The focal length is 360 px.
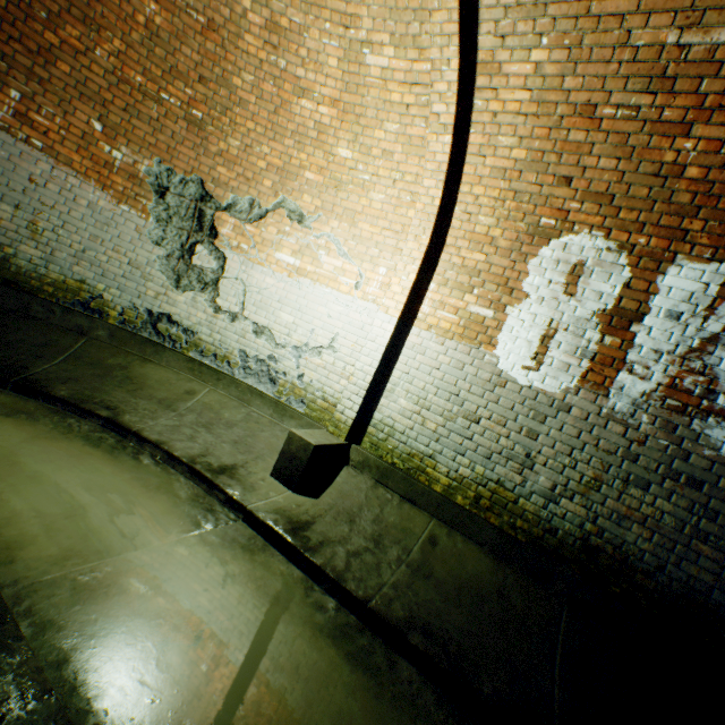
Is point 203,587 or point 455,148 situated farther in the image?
point 455,148

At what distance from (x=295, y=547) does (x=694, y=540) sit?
10.7 feet

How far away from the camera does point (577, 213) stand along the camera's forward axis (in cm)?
346

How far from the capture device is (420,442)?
405cm

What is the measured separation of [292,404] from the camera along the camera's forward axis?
4789mm

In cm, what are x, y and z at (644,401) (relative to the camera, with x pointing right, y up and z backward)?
(253, -35, -326)

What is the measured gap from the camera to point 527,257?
3773 millimetres

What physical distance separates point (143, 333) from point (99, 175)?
2.07 m

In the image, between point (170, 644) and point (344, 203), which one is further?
point (344, 203)

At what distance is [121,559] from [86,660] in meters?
0.66

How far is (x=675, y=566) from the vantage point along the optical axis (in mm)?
2992

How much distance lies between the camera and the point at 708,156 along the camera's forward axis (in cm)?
283

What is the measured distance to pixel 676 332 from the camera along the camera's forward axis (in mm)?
3197

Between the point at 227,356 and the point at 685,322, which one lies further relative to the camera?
the point at 227,356

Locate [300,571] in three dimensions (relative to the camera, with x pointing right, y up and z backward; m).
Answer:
(-0.47, -1.60, -2.78)

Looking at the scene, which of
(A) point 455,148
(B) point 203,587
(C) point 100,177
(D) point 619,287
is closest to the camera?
(B) point 203,587

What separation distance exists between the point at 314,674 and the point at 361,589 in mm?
735

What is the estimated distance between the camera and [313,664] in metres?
2.04

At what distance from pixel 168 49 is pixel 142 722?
5991 mm

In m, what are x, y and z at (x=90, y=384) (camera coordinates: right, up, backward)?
(-3.06, -0.25, -4.07)

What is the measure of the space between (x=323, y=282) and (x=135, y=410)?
2.67 meters

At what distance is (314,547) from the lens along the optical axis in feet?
9.58

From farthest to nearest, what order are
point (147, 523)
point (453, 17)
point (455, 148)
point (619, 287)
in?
point (455, 148)
point (619, 287)
point (453, 17)
point (147, 523)
